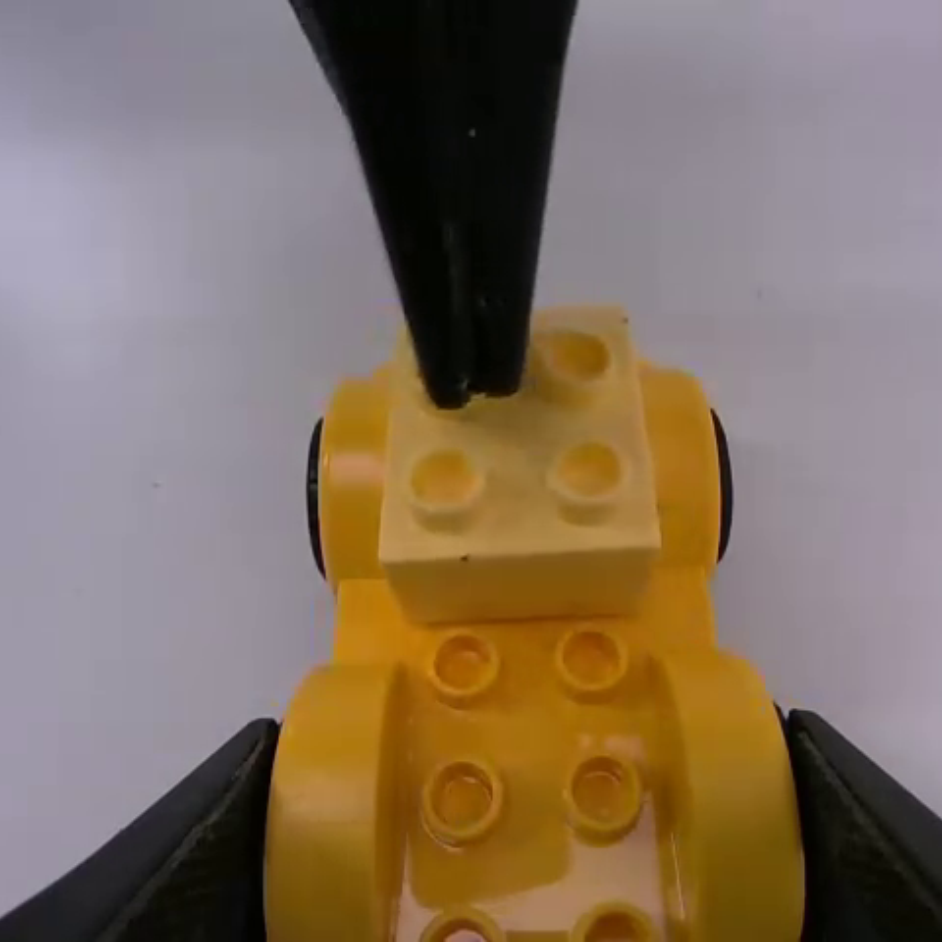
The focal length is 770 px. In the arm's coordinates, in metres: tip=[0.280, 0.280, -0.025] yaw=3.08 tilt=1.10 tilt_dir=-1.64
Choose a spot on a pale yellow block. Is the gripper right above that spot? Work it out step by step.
Pale yellow block: at (523, 442)
Spot straight below the gripper: (537, 762)
Offset right in the image ≈ -0.003 m
Offset up in the image ≈ 0.027 m
Image right, in the arm's axes = (cos(yaw), sin(yaw)) = (cos(3.08), sin(3.08)) = (-0.998, 0.062)
Image up, in the arm's axes = (-sin(yaw), cos(yaw)) = (-0.062, -0.998)
Move = offset right × image right + offset up × image up = -0.003 × (-0.998, 0.062) + 0.027 × (-0.062, -0.998) = (0.001, -0.027) m
New position = tip + move = (0.280, 0.280) + (0.001, -0.027) = (0.281, 0.253) m
Length of the move = √(0.001² + (-0.027)²) = 0.027 m
Lined up (within 0.02 m)? 0.027 ≥ 0.02, so no
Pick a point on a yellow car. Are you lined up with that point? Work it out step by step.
Yellow car: at (530, 623)
Spot straight below the gripper: (537, 762)
Offset right in the image ≈ -0.001 m
Offset up in the image ≈ 0.013 m
Image right, in the arm's axes = (cos(yaw), sin(yaw)) = (cos(3.08), sin(3.08)) = (-0.998, 0.062)
Image up, in the arm's axes = (-sin(yaw), cos(yaw)) = (-0.062, -0.998)
Move = offset right × image right + offset up × image up = -0.001 × (-0.998, 0.062) + 0.013 × (-0.062, -0.998) = (0.000, -0.013) m
New position = tip + move = (0.280, 0.280) + (0.000, -0.013) = (0.280, 0.267) m
Length of the move = √(0.000² + (-0.013)²) = 0.013 m
Lined up (within 0.02 m)? 0.013 < 0.02, so yes
